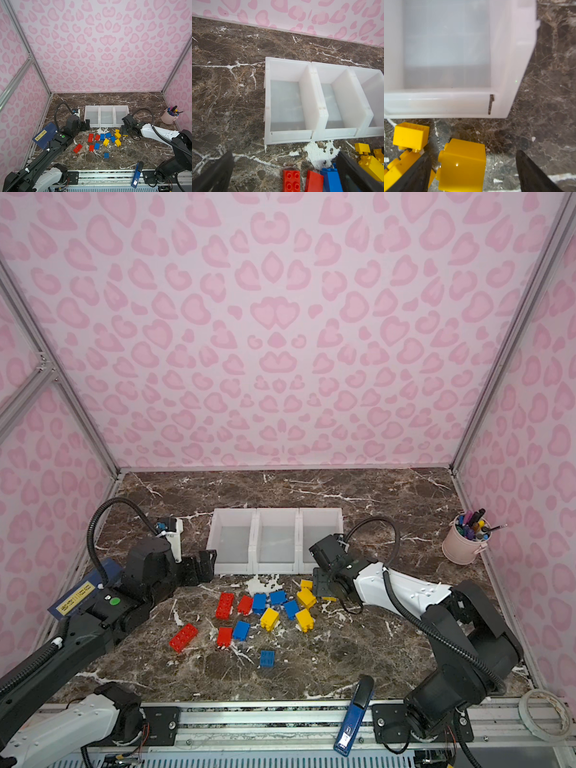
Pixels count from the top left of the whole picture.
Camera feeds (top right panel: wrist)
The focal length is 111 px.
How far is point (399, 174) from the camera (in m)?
0.10
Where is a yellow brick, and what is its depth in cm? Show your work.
Location: (463, 165)
Edges: (441, 163), (485, 169)
Size in pixels = √((485 - 441)² + (169 - 163)²) = 44 px
Real size ≈ 3.8 cm
Distance from the camera = focal length · real size / size in pixels = 111 · 3.8 / 44 = 9.6 cm
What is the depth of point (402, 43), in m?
0.12
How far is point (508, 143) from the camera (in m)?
0.12
